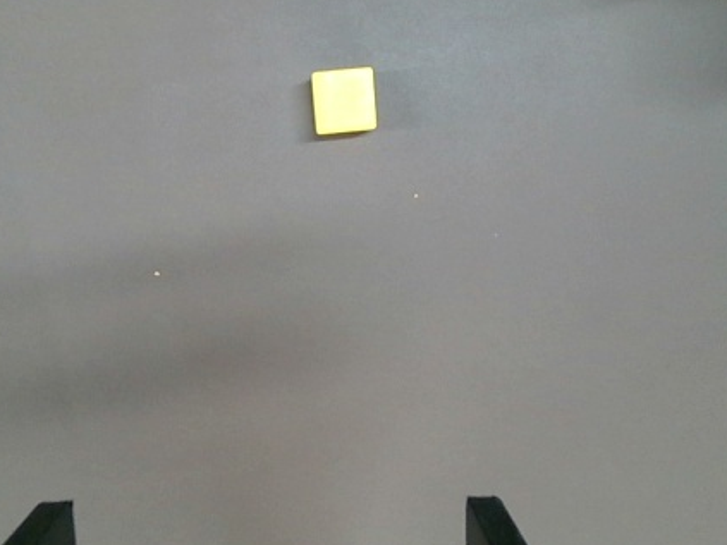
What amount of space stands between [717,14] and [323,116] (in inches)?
13.80

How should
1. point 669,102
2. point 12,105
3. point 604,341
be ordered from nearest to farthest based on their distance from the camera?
point 12,105, point 669,102, point 604,341

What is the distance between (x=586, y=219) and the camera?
0.62 meters

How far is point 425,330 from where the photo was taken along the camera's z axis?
24.70 inches

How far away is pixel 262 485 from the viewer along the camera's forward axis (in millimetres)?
648

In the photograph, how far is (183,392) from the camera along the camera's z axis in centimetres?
62.4

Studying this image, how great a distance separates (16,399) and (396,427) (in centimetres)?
36.6

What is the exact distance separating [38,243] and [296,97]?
270 mm

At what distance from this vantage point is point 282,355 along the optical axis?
623mm

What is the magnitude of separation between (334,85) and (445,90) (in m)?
0.11

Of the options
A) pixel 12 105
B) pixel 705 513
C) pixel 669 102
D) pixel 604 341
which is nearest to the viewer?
pixel 12 105

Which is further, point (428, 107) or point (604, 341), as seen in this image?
point (604, 341)

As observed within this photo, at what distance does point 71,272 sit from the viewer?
0.59 meters

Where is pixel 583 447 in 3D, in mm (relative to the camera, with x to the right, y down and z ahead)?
(212, 170, 661)

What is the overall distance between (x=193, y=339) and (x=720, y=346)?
1.630ft

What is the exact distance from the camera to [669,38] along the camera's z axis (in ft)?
1.93

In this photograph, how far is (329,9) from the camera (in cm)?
56.6

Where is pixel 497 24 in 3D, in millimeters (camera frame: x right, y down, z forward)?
(114, -213, 578)

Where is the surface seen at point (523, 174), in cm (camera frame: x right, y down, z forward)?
(14.2, -8.7, 60.5)

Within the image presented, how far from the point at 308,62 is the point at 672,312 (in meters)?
0.41

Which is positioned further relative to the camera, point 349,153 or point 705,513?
point 705,513

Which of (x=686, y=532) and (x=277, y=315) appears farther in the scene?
(x=686, y=532)

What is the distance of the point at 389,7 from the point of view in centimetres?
56.9
